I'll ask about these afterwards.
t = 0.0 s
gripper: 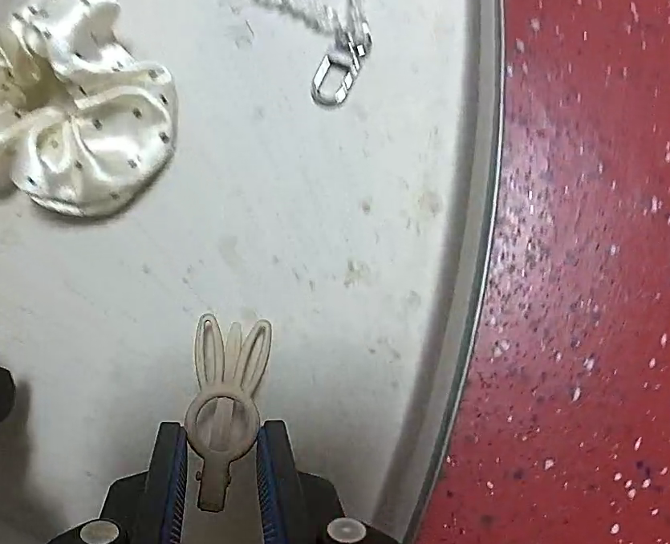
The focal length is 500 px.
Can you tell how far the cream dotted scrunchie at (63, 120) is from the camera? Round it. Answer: around 14 cm
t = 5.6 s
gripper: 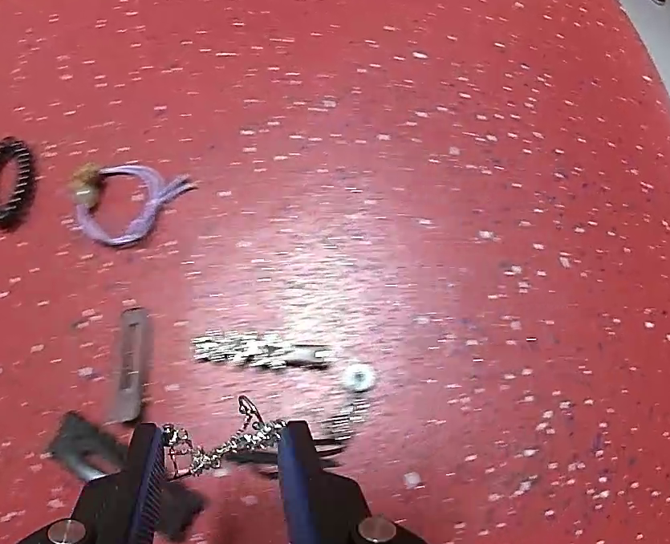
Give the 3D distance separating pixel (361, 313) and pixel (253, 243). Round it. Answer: around 6 cm
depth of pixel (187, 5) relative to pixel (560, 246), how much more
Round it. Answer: around 6 cm
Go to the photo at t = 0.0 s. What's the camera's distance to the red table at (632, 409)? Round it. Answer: around 14 cm
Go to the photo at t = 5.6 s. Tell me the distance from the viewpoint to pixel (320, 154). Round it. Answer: around 26 cm
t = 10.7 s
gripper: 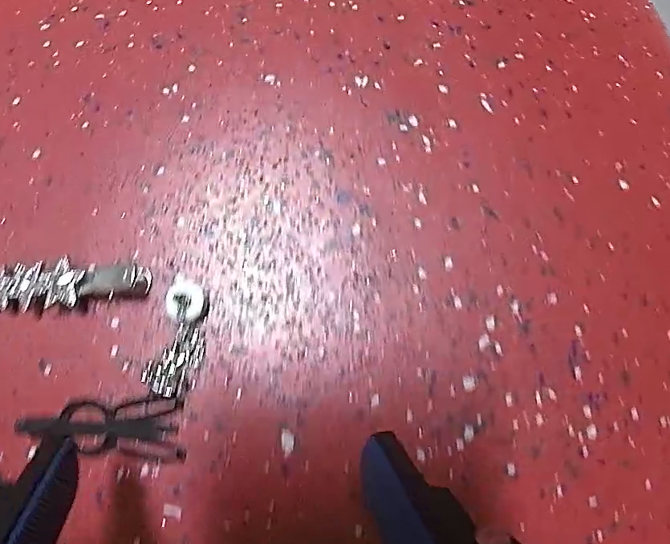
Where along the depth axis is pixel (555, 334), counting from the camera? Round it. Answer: around 15 cm
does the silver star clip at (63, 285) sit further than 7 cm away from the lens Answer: yep
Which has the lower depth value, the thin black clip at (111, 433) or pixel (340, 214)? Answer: the thin black clip at (111, 433)
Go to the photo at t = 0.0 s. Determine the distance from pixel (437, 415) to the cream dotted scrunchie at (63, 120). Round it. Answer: around 15 cm
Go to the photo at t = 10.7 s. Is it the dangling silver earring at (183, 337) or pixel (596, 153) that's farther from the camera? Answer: pixel (596, 153)
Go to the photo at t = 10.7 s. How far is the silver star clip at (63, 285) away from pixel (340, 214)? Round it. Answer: around 9 cm
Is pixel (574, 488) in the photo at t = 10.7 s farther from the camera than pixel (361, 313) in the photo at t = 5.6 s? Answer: nope
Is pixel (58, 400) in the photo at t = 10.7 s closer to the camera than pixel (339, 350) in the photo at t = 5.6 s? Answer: yep
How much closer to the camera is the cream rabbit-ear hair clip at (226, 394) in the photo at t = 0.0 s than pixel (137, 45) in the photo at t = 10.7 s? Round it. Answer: 4 cm
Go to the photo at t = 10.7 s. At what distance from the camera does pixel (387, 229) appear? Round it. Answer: around 16 cm
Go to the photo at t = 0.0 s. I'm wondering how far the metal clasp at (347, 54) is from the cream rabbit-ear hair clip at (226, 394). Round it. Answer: around 12 cm
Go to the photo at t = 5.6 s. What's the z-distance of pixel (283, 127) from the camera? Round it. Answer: around 27 cm
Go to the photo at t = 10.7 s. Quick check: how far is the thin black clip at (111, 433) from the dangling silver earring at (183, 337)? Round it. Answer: around 4 cm
